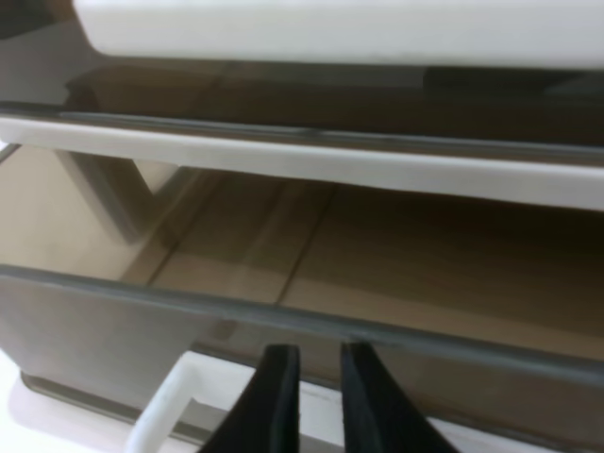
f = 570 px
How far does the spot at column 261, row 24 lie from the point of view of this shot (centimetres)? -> The camera is 9.7 cm from the spot at column 261, row 24.
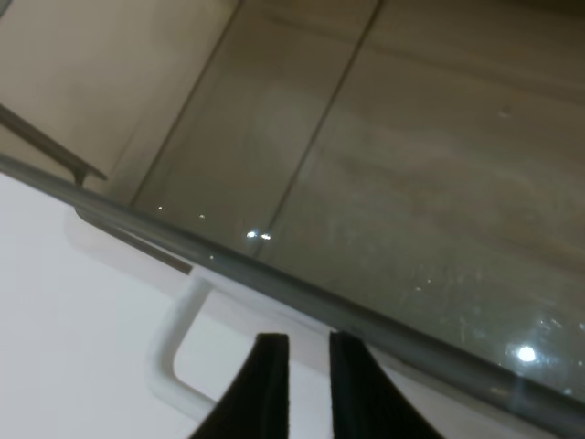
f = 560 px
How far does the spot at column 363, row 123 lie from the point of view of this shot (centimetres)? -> The camera is 25.8 cm from the spot at column 363, row 123.
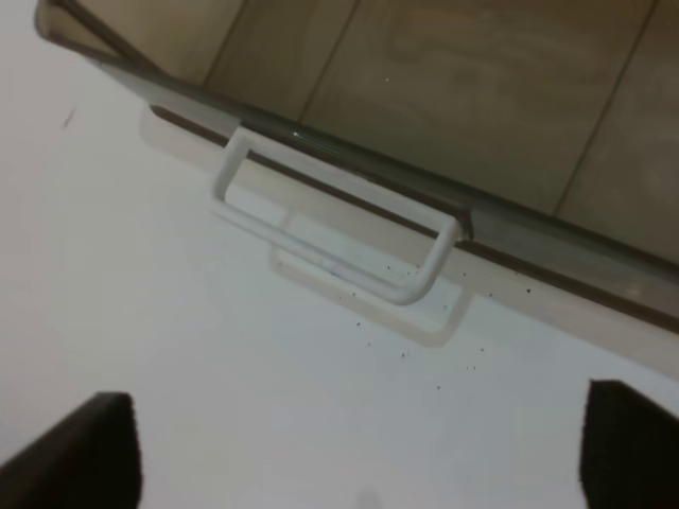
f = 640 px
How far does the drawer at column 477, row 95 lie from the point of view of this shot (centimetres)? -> The camera is 30.8 cm from the drawer at column 477, row 95.
